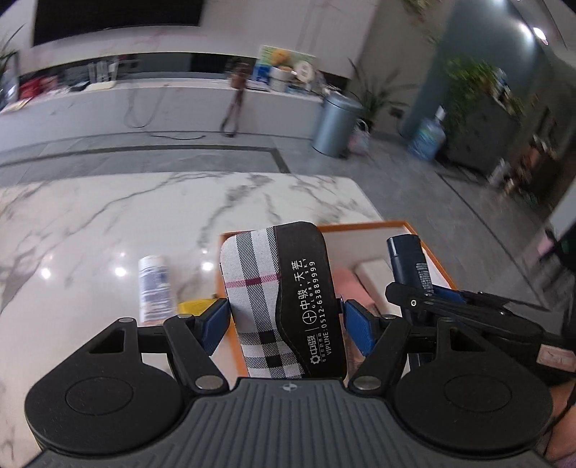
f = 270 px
Question: Nearer to camera: the plaid case at <277, 306>, or the marble bench at <108, 216>? Answer in a sentence.
Answer: In the comparison between the plaid case at <277, 306> and the marble bench at <108, 216>, the closer to the camera is the plaid case.

Question: For my depth test, please say which of pixel <313, 320> and pixel <244, 31> is the farther object. Answer in a sentence.
Answer: Between pixel <244, 31> and pixel <313, 320>, the one that lies farther from the camera is pixel <244, 31>.

Question: Does pixel <189, 39> lie farther from the camera than pixel <67, 156>?
Answer: Yes.

